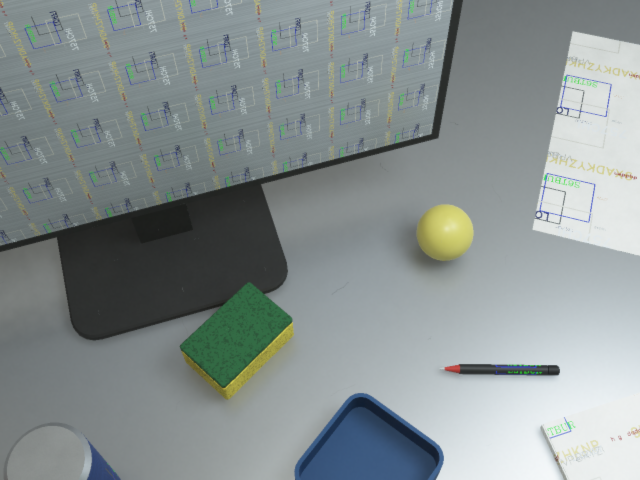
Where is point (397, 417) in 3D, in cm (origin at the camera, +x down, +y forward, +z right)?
(15.7, 72.1, 6.9)

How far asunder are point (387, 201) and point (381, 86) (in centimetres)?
17.5

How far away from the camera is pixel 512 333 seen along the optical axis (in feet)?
2.602

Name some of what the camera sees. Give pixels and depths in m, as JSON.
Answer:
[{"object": "monitor", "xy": [195, 133], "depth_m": 0.706}, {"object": "sponge", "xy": [237, 340], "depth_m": 0.753}]

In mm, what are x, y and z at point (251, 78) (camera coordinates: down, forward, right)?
(-133, 669, -56)

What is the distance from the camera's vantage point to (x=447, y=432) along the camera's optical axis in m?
0.744

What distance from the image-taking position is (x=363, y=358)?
0.782m

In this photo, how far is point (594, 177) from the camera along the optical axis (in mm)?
886

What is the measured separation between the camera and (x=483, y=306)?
808mm

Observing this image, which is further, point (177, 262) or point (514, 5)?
point (514, 5)

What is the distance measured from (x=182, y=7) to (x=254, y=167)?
21.3 centimetres

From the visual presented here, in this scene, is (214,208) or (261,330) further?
(214,208)

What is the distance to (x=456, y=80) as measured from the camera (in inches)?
37.79

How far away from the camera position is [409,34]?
0.682 meters

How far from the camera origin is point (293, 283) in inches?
32.46

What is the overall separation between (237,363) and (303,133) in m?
0.219

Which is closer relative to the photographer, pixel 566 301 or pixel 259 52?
pixel 259 52

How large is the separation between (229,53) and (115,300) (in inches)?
11.68
